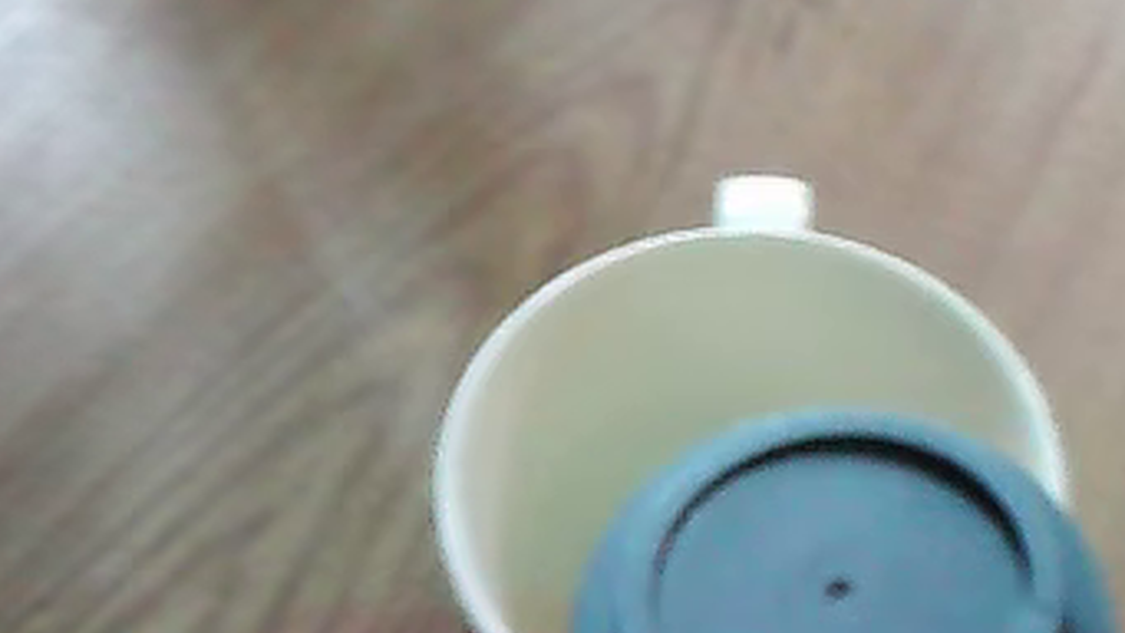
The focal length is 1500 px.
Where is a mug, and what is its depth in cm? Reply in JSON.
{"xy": [681, 337], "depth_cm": 23.2}
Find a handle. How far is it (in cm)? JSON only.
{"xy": [776, 206], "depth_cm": 24.5}
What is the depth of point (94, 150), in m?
0.328
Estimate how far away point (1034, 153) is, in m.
0.341
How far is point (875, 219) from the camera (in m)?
0.328
